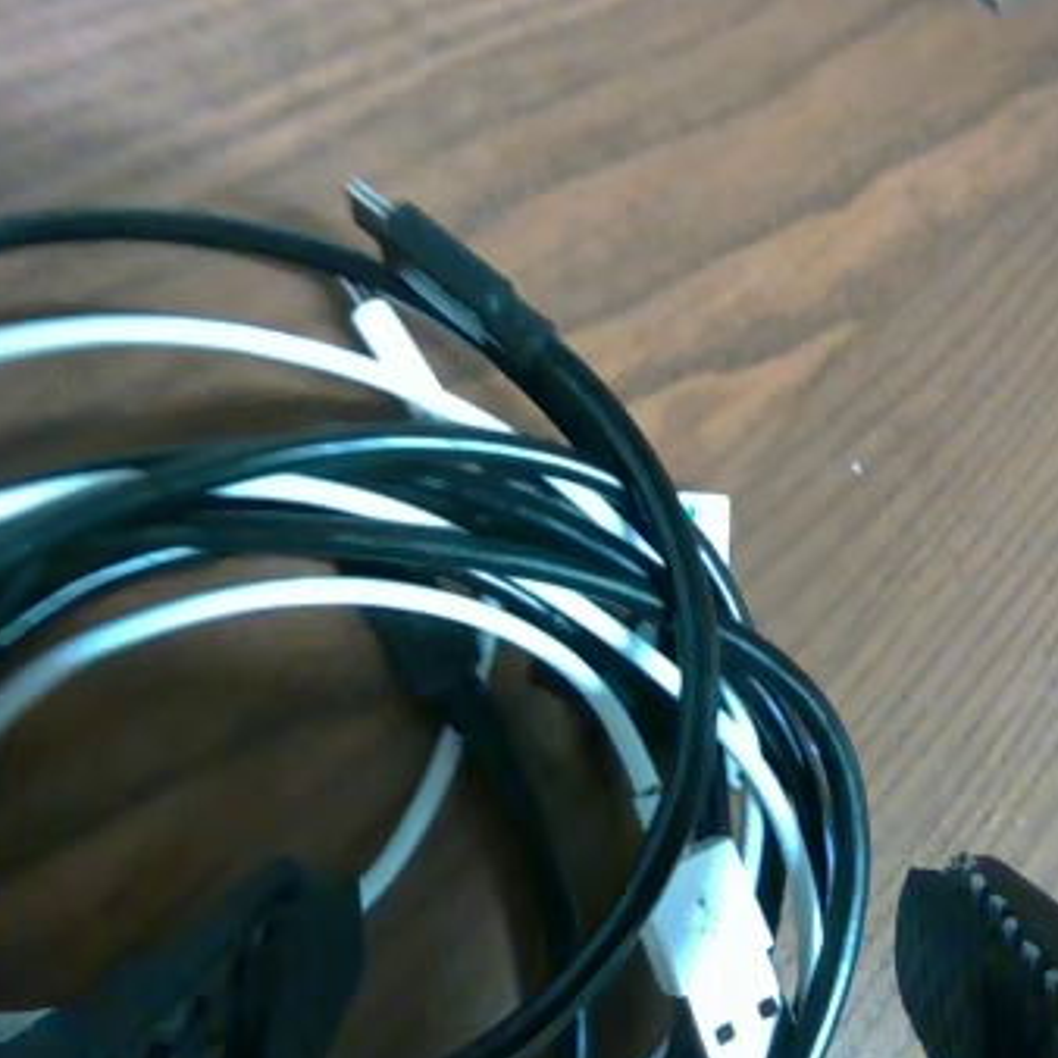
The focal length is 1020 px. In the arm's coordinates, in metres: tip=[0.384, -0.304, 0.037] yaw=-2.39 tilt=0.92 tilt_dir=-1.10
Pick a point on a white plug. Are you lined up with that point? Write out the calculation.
White plug: pixel (718, 965)
Where the gripper would land if lowered vertically: (517, 940)
Offset right in the image ≈ 0.016 m
Offset up in the image ≈ -0.004 m
Image right, in the arm's axes = (cos(yaw), sin(yaw)) = (cos(-2.39), sin(-2.39)) = (-0.731, -0.683)
Image up, in the arm's axes = (-sin(yaw), cos(yaw)) = (0.683, -0.731)
Move = offset right * image right + offset up * image up = 0.016 * (-0.731, -0.683) + (-0.004) * (0.683, -0.731) = (-0.014, -0.008) m
Target = tip + move = (0.384, -0.304) + (-0.014, -0.008) = (0.370, -0.312) m
Distance to move = sqrt((-0.014)^2 + (-0.008)^2) = 0.016 m
Lined up (within 0.02 m)? 0.016 < 0.02, so yes
